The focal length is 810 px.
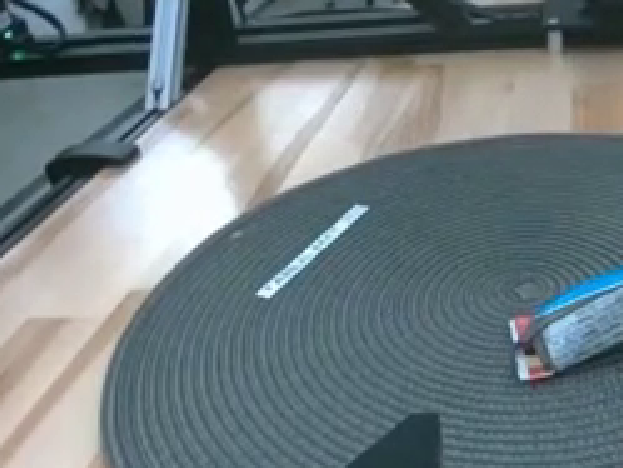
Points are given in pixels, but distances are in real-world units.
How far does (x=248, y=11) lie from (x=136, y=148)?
0.910ft

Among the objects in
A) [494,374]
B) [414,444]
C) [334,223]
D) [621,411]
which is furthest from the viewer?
[334,223]

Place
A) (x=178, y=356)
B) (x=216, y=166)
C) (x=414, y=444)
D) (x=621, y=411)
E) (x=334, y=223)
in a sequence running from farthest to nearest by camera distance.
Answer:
1. (x=216, y=166)
2. (x=334, y=223)
3. (x=178, y=356)
4. (x=621, y=411)
5. (x=414, y=444)

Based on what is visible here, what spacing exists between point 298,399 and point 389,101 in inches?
14.30

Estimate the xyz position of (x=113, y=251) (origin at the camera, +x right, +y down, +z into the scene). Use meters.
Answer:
(-0.109, 0.011, 0.491)

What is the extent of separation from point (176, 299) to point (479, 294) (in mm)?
152

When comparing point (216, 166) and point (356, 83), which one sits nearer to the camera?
point (216, 166)

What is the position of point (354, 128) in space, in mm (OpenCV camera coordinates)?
(33, -75, 600)

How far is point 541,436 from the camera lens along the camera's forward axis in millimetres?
282

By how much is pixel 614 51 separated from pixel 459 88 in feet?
0.471

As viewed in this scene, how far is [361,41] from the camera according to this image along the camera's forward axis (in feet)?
2.500

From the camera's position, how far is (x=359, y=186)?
0.500 meters

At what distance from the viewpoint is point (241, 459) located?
30.5cm

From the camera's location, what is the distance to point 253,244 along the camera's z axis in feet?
1.500

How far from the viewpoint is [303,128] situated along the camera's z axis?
61.8cm

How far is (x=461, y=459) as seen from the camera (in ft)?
0.920

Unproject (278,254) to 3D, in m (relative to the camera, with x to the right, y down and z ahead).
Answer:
(-0.015, 0.011, 0.442)

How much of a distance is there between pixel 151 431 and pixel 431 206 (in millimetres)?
204

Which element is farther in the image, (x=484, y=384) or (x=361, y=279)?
(x=361, y=279)

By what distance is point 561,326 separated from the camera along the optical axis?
304 mm

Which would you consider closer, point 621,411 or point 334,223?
point 621,411

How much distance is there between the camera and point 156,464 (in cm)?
31.3

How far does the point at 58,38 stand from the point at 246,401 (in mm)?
670
